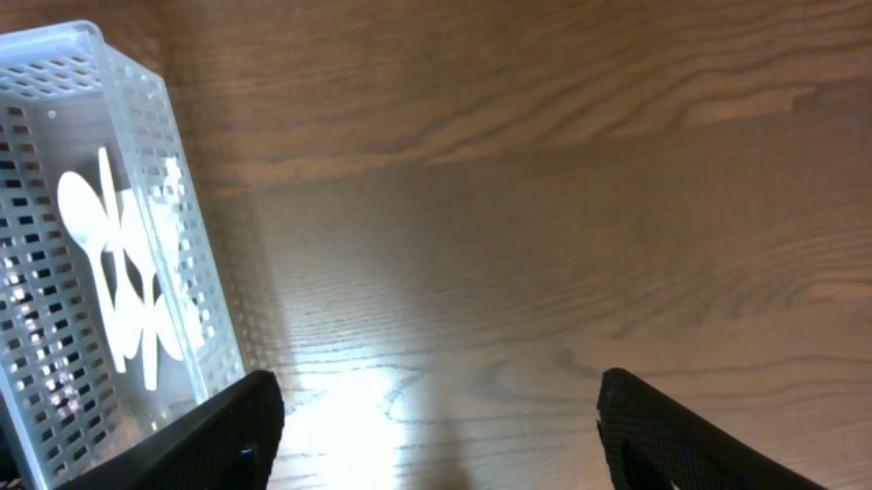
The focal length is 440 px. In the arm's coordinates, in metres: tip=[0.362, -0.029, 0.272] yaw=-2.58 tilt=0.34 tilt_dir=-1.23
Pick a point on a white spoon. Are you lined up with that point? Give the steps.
White spoon: at (83, 215)
Where the gripper would land: (408, 250)
Offset right in the picture ≈ -0.252 m
Offset up in the picture ≈ 0.031 m
Picture right, in the arm's axes = (cos(yaw), sin(yaw)) = (cos(-2.58), sin(-2.58)) = (-0.846, -0.533)
Picture up, in the arm's axes = (-sin(yaw), cos(yaw)) = (0.533, -0.846)
Move = offset right × picture right + offset up × picture up = -0.252 × (-0.846, -0.533) + 0.031 × (0.533, -0.846) = (0.230, 0.108) m
Goal = tip + move = (0.362, -0.029) + (0.230, 0.108) = (0.592, 0.079) m
Length of the move = √(0.230² + 0.108²) = 0.254 m
Lined up (within 0.02 m)? 0.254 ≥ 0.02, so no
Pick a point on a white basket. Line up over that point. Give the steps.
White basket: at (83, 100)
Where the gripper would land: (408, 250)
Offset right in the picture ≈ -0.251 m
Offset up in the picture ≈ 0.120 m
Picture right, in the arm's axes = (cos(yaw), sin(yaw)) = (cos(-2.58), sin(-2.58)) = (-0.846, -0.533)
Picture up, in the arm's axes = (-sin(yaw), cos(yaw)) = (0.533, -0.846)
Move = offset right × picture right + offset up × picture up = -0.251 × (-0.846, -0.533) + 0.120 × (0.533, -0.846) = (0.276, 0.032) m
Goal = tip + move = (0.362, -0.029) + (0.276, 0.032) = (0.638, 0.003) m
Length of the move = √(0.276² + 0.032²) = 0.278 m
Already lined up (within 0.02 m)? 0.278 ≥ 0.02, so no
